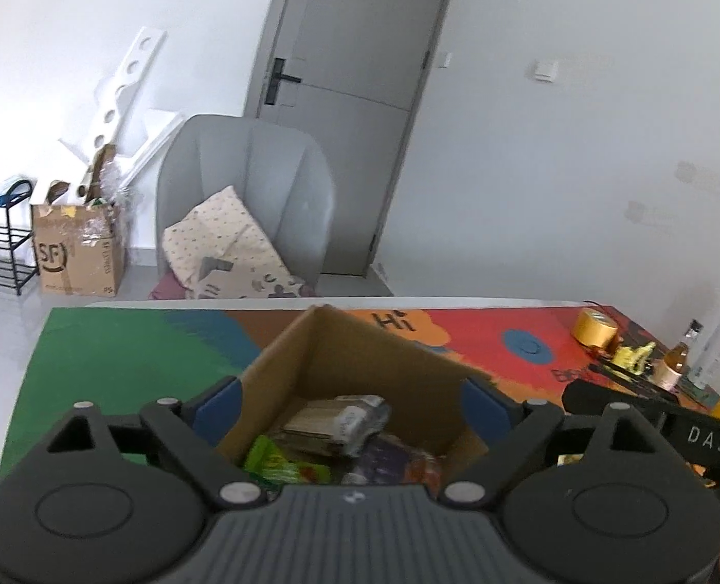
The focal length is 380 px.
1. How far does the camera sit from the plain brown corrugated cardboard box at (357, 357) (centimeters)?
Close to 30.3 cm.
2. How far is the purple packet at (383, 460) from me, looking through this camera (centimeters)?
The camera is 25.9 cm from the purple packet at (383, 460).
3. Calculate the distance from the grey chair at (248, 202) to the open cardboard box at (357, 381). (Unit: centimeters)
My estimate is 80.6 cm.
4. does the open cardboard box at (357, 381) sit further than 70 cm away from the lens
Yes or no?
No.
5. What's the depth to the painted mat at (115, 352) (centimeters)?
The depth is 32.1 cm.
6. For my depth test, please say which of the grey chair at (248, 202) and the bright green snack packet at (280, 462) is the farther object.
The grey chair is farther.
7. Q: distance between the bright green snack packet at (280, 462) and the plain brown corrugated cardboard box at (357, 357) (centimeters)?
Straight line: 10.4 cm.
